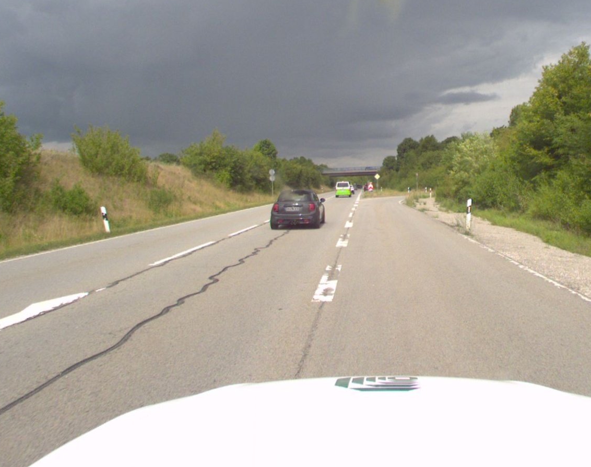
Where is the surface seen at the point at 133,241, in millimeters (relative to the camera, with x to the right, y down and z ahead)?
(-4484, 152, 15440)

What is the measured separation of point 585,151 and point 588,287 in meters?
12.3

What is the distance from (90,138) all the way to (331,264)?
87.8ft

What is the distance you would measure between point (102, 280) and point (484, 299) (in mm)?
6122

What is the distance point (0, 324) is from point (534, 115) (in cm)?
2443

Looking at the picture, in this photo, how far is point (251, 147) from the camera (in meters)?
77.8

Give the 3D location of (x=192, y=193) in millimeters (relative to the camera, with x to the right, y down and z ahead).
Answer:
(-7684, -3230, 41078)

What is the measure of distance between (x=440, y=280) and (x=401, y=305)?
71.9 inches

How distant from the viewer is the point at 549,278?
728 centimetres

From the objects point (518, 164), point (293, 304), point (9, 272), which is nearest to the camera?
point (293, 304)

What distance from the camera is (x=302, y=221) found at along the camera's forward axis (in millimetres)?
17002

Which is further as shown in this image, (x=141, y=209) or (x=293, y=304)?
(x=141, y=209)

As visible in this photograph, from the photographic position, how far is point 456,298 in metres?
6.47

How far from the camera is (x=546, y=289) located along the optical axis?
656cm

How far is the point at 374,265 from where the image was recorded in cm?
920

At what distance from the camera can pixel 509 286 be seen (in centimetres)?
686

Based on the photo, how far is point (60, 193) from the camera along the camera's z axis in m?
23.5

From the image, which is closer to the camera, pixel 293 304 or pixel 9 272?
pixel 293 304

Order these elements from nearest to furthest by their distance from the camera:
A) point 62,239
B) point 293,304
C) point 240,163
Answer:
1. point 293,304
2. point 62,239
3. point 240,163

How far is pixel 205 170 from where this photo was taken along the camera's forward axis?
5370cm

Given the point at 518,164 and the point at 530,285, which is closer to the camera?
the point at 530,285

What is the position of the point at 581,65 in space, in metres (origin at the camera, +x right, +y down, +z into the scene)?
(11.72, -6.74, 18.71)

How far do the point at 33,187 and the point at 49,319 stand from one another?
19.3 meters
